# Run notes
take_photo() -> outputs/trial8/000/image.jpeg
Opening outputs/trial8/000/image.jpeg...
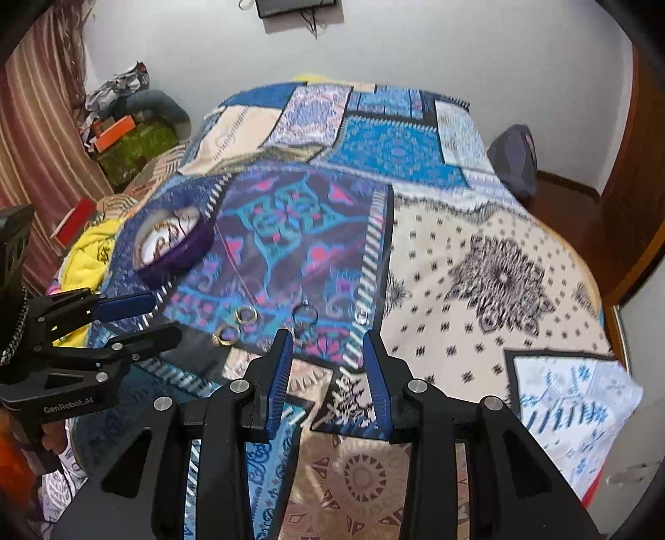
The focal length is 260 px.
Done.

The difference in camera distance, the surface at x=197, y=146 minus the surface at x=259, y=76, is -58.1 cm.
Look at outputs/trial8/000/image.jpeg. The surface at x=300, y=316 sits 21.4 cm from the camera.
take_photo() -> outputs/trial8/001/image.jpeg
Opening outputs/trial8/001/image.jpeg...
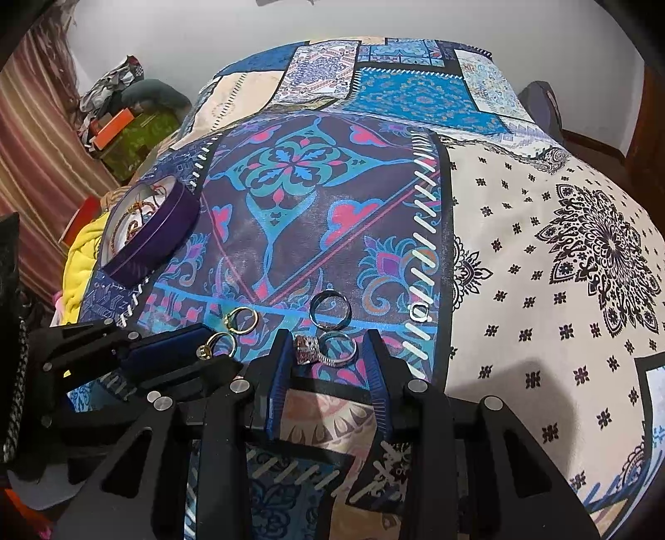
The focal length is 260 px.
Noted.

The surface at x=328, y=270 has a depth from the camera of 14.3 cm.
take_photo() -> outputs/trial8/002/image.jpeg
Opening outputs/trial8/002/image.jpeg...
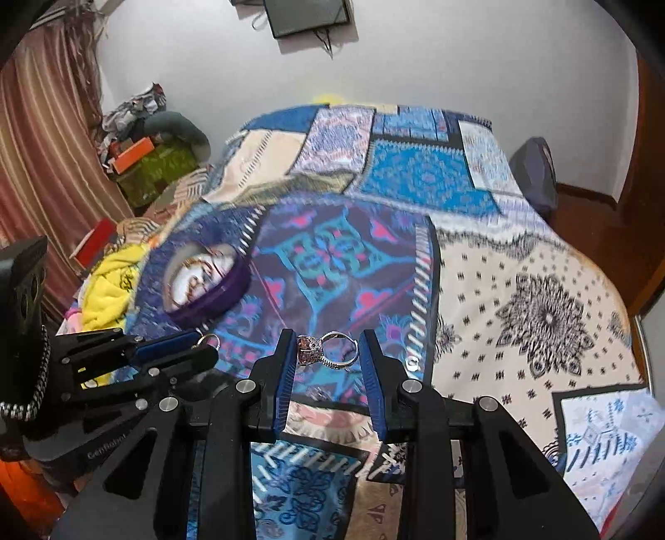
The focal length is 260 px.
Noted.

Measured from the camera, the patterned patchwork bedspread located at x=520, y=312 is 15.6 cm away.
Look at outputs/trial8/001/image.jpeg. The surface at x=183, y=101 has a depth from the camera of 118.5 cm.
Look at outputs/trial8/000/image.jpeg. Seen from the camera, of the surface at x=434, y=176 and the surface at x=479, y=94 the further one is the surface at x=479, y=94.
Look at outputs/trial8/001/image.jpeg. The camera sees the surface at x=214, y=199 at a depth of 18.6 cm.
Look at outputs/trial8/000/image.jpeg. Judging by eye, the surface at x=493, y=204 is 25.1 cm from the camera.
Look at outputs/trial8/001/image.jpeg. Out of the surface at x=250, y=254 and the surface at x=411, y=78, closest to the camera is the surface at x=250, y=254.
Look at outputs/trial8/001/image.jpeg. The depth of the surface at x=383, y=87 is 37.8 cm.
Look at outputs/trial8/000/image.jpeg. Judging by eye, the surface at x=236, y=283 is 23.3 cm from the camera.
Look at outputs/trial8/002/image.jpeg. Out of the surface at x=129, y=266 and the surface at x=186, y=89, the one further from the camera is the surface at x=186, y=89.
